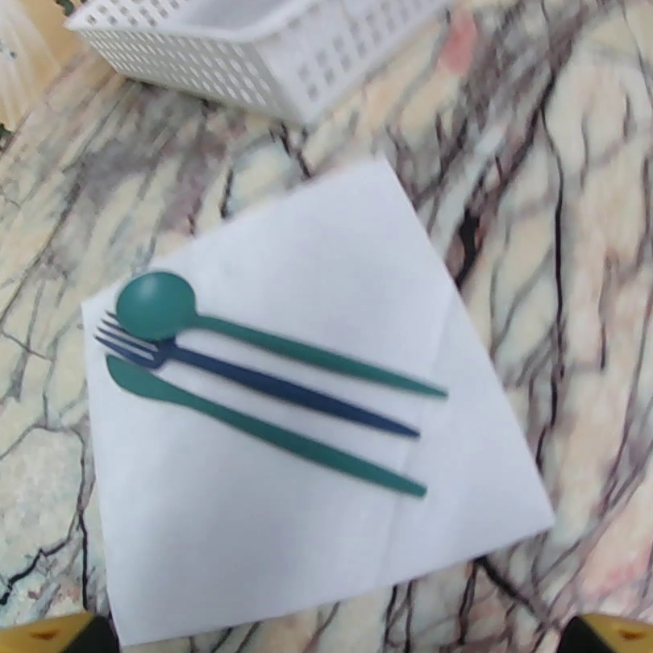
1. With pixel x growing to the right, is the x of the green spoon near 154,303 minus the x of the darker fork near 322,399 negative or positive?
negative
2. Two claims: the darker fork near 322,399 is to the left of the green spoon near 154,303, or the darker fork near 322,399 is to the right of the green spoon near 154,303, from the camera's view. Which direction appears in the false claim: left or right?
left
